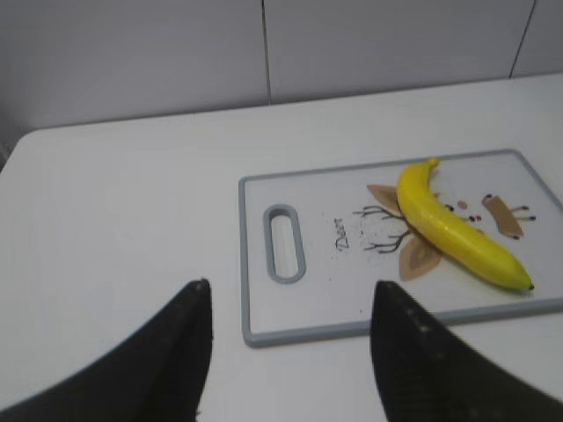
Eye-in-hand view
1. Please report how much more distance separates the camera from the point at x=505, y=245 than from the point at x=258, y=398. Use centimetres. Roughly is fine.
10 cm
2. Tell me the distance from the viewpoint to the point at x=474, y=345. Use centimetres. Roughly is fine.
39 cm
3. Roughly how far is the point at x=383, y=337 from the point at x=223, y=301 in the actual scene, in centimetres? Roughly is fine.
34 cm
4. depth from camera for the point at x=440, y=269
Use centimetres. Roughly is fine.
44 cm
5. closer to camera: the point at x=383, y=337 or the point at x=131, y=323?
the point at x=383, y=337
6. Tell me how far into the scene the point at x=223, y=301 sits, measured from the camera. Use centimetres. Roughly is fine.
43 cm
